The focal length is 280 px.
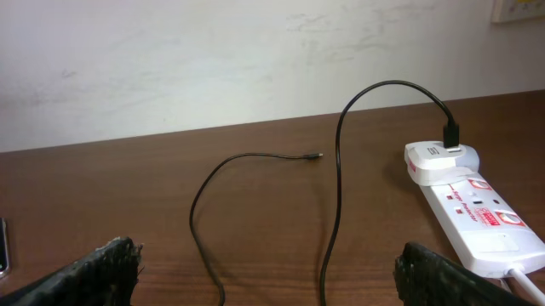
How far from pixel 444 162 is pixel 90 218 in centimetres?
49.3

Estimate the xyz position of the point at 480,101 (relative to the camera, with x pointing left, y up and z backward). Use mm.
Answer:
(-413, 100, -537)

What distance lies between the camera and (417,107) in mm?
565

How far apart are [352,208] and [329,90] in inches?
12.36

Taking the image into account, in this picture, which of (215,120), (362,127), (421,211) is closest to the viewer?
(421,211)

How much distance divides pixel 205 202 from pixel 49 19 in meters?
0.528

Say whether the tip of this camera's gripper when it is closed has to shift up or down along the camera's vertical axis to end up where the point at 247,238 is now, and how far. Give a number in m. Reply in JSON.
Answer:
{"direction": "down", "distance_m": 0.069}

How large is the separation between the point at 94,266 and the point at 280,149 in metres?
0.444

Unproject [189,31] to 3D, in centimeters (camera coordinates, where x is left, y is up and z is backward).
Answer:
(16.2, 24.4, -55.2)

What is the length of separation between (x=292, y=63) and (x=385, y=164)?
281mm

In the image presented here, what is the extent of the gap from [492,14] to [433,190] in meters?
0.395

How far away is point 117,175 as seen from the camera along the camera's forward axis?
0.530 m

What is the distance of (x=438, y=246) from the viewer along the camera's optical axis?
0.279 metres

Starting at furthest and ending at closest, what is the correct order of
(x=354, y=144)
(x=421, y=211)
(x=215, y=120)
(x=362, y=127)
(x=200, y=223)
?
(x=215, y=120) > (x=362, y=127) > (x=354, y=144) > (x=200, y=223) > (x=421, y=211)

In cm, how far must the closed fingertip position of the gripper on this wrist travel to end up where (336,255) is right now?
22.1

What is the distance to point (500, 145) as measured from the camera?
40.5cm

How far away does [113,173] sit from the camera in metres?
0.540

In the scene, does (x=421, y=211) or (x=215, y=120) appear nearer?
(x=421, y=211)

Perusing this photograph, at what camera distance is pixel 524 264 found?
9.06 inches

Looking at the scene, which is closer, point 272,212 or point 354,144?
point 272,212

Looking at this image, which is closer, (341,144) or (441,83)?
(341,144)

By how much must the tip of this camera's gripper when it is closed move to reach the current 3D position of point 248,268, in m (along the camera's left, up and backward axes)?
(0.023, -0.090, -0.201)

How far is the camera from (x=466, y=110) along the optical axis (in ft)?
1.692

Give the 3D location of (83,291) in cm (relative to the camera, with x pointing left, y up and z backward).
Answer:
(4.7, -3.5, -6.8)

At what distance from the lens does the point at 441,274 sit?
7.3 cm

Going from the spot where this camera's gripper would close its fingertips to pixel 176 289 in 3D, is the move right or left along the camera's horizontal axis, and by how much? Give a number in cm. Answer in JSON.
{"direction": "left", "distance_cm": 9.7}

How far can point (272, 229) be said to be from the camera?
1.109ft
